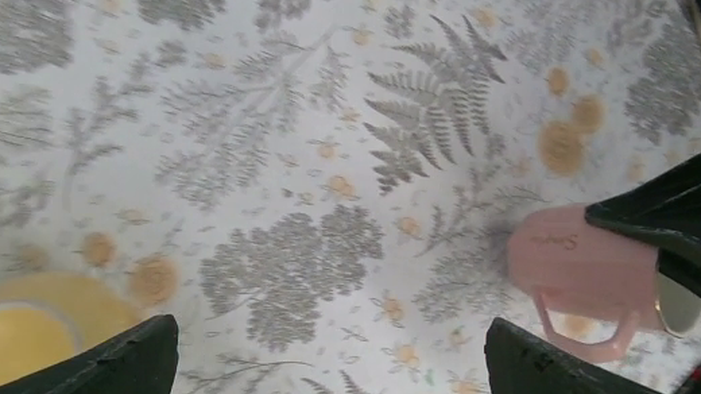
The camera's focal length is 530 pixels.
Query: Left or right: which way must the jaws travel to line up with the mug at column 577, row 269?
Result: right
